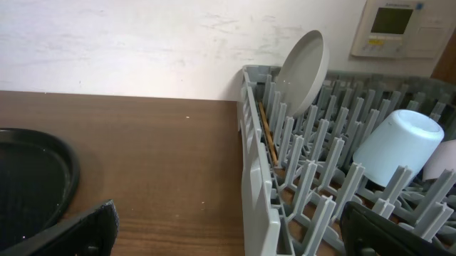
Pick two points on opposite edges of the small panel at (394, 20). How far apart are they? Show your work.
True size ≈ 7.6 cm
Endpoints: (375, 19), (408, 22)
Size in pixels = sqrt((408 - 375)^2 + (22 - 19)^2) = 33 px
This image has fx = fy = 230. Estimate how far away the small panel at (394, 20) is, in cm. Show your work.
Depth = focal length * true size / size in pixels = 230 * 7.6 / 33 = 53.0 cm
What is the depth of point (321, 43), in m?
0.394
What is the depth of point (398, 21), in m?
0.520
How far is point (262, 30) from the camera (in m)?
0.539
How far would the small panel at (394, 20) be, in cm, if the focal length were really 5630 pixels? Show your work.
Depth = focal length * true size / size in pixels = 5630 * 7.6 / 33 = 1296.6 cm
